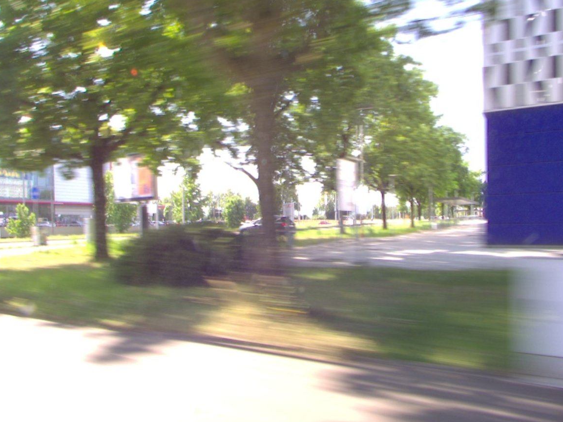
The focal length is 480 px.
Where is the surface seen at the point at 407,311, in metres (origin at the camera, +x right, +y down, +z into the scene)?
(1.74, 1.35, 6.62)

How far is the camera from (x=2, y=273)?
13.3 m

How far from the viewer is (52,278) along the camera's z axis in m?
11.4

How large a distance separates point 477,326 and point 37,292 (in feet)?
25.5

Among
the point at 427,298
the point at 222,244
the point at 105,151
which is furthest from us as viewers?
the point at 105,151

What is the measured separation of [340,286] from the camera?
9.41m

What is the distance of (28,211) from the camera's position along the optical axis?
59657 mm

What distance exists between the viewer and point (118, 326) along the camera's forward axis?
658cm

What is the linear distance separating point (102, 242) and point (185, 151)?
7.43 metres

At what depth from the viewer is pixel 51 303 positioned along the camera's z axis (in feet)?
26.5

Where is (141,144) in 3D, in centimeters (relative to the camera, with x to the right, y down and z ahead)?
(-494, -226, 1687)

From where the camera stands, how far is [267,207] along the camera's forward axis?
20.1ft

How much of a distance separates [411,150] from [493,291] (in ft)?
117

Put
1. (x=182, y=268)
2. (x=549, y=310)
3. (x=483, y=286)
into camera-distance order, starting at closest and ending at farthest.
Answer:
(x=549, y=310) < (x=483, y=286) < (x=182, y=268)

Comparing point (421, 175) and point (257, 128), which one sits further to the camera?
point (421, 175)

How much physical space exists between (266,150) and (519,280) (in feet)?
19.4

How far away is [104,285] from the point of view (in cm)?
1028

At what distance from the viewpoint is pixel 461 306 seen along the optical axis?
7110mm

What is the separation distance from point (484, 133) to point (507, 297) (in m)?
12.1

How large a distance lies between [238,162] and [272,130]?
17089 mm

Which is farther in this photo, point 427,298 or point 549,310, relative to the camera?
point 427,298

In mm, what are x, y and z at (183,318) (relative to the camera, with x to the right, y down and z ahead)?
(-1375, 1448, 6641)
